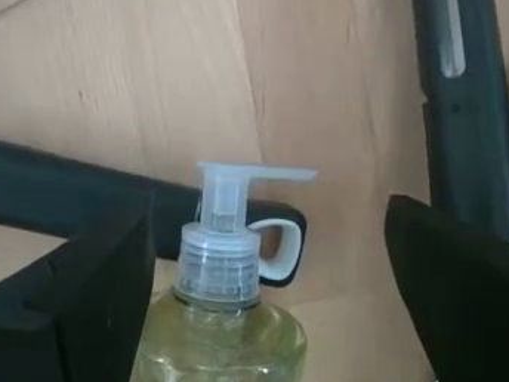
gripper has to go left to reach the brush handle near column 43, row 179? yes
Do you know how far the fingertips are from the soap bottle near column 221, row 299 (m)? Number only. 0.042
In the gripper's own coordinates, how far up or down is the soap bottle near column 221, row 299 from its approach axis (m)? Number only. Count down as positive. 0.036
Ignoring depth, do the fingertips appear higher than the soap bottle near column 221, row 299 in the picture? yes
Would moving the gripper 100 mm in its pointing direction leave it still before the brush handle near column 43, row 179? no
